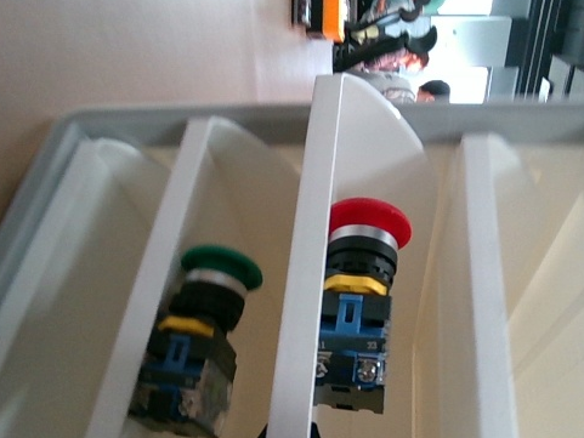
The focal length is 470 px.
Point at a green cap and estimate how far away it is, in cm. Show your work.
Pixel: (222, 262)
Edges: (185, 252), (261, 275)
Size in pixels = sqrt((261 - 185)^2 + (275 - 252)^2) = 79 px
Physical size ≈ 3.4 cm
Distance from the camera = focal length * physical size / size in pixels = 470 * 3.4 / 79 = 20.2 cm
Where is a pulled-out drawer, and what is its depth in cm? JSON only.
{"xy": [73, 194], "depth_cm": 23.2}
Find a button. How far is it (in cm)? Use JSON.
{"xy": [355, 308], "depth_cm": 16.4}
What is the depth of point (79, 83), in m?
0.267
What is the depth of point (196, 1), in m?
0.413
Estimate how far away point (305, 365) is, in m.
0.142
